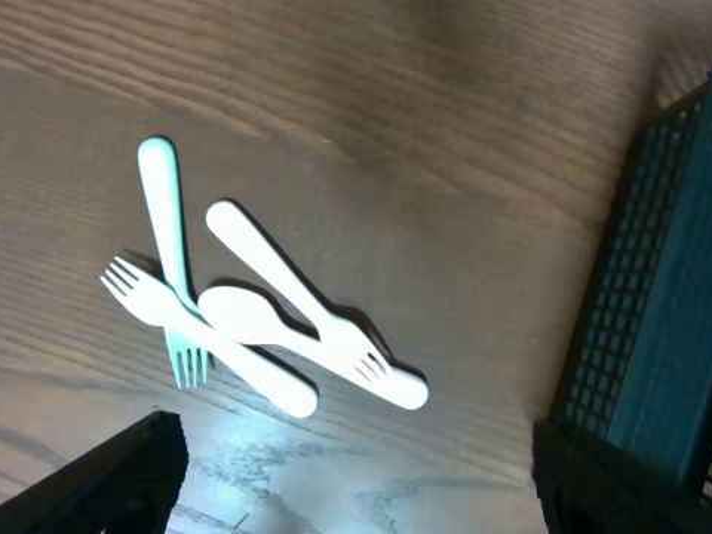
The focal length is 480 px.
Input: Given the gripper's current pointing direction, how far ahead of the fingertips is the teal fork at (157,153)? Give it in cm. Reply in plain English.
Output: Projected onto the approach axis, the distance from the fingertips to the teal fork at (157,153) comes to 23.6 cm.
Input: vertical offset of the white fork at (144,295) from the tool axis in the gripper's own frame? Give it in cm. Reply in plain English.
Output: The gripper's vertical error to the white fork at (144,295), expressed in its own frame, is 7.5 cm down.
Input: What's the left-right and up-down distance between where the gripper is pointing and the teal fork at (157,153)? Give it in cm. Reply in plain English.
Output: Aligning the claw with the teal fork at (157,153) in the tool frame takes 12.5 cm left and 0.3 cm up.
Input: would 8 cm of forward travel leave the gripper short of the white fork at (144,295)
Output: yes
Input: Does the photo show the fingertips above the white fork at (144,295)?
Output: No.
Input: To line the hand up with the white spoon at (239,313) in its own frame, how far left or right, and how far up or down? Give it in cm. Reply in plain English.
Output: To line the gripper up with the white spoon at (239,313) in its own frame, it should move 7.3 cm left and 9.0 cm down.
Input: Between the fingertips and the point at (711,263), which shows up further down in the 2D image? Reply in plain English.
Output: The fingertips are further down in the 2D image.
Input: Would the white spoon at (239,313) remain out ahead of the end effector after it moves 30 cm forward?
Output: no
